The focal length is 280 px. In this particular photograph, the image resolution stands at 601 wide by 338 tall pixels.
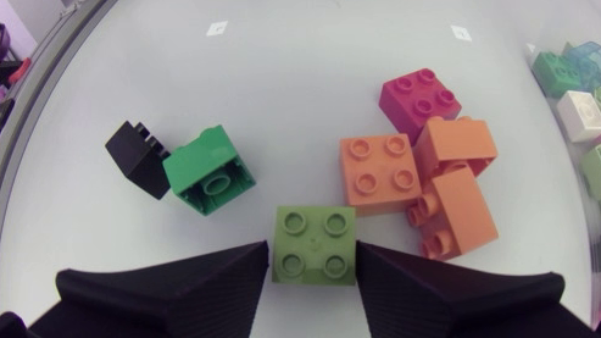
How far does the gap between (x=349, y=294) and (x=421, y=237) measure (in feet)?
0.14

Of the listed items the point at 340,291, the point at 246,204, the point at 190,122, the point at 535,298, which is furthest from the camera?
the point at 190,122

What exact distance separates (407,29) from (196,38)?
0.17 m

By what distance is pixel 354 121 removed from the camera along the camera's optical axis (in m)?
0.15

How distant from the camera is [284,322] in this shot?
10.7cm

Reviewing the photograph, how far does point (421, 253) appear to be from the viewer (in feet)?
0.36

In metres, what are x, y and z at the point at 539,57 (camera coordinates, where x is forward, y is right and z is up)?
(0.141, 0.183, 0.088)

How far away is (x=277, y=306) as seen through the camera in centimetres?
11.1

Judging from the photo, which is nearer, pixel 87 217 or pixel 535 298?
pixel 535 298

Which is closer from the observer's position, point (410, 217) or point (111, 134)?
point (410, 217)

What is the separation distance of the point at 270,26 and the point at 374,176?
0.496 ft

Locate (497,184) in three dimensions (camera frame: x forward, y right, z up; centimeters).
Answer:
(12.3, 10.7, -0.8)

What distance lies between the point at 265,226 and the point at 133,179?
68mm

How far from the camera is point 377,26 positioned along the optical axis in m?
0.18

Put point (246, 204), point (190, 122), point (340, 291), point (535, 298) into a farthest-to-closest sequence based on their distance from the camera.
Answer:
point (190, 122), point (246, 204), point (340, 291), point (535, 298)

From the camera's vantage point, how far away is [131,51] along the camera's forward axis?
0.21 m

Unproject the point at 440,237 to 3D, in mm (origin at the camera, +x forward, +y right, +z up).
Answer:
(91, 51, -25)

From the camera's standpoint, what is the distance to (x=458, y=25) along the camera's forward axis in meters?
0.18

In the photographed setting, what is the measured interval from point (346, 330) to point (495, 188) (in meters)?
0.10

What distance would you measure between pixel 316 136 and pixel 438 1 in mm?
188

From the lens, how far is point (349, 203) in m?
0.11

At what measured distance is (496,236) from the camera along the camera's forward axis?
8.3cm

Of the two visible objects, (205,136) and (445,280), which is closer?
(445,280)
